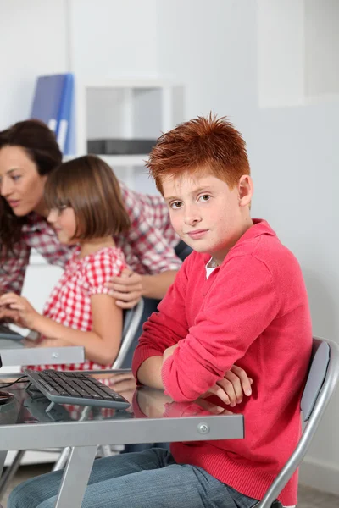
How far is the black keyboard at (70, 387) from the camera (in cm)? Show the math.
Opposite edges: (25, 371), (129, 405)
Real size: about 22.1 cm
Size in pixels = sqrt((129 - 25)^2 + (405 - 371)^2) = 109 px
Focal length: about 1210 px
Depth = focal length * real size / size in pixels = 1210 * 22.1 / 109 = 245.3 cm
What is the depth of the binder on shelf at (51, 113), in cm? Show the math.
Opposite edges: (62, 73), (63, 155)
Real size: about 33.4 cm
Size in pixels = sqrt((63 - 62)^2 + (155 - 73)^2) = 82 px
Depth = focal length * real size / size in pixels = 1210 * 33.4 / 82 = 492.9 cm
